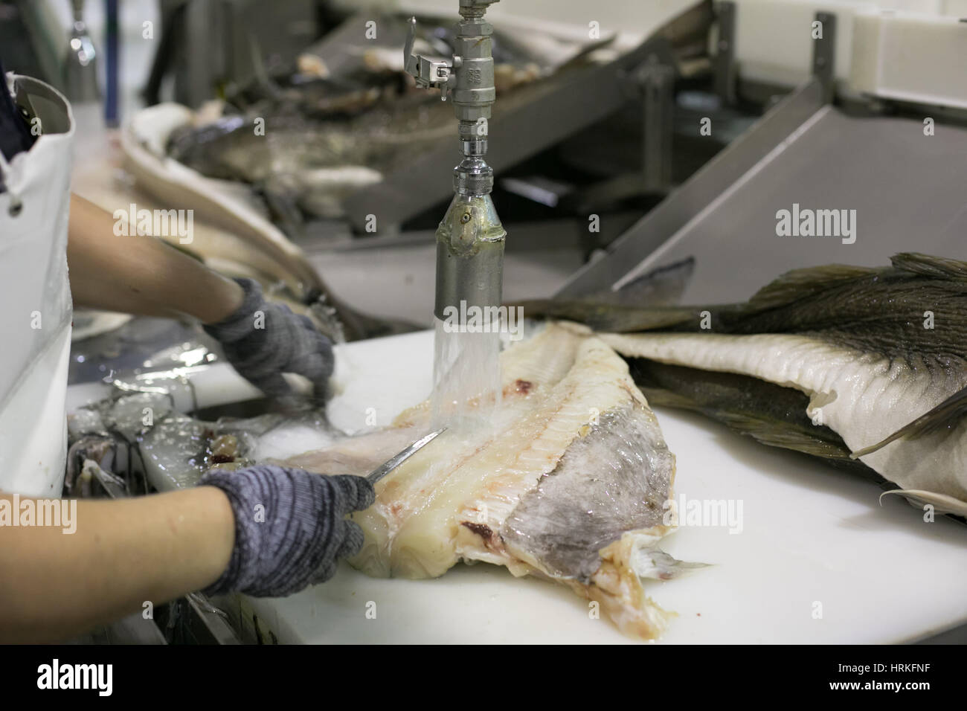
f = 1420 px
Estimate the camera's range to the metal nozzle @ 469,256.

130.2 cm

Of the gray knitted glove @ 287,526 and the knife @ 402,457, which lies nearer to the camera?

the gray knitted glove

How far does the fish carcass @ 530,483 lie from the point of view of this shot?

128.4 cm

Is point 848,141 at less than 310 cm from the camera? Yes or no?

yes

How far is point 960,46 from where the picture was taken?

167.5 cm

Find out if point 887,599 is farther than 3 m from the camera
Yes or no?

no

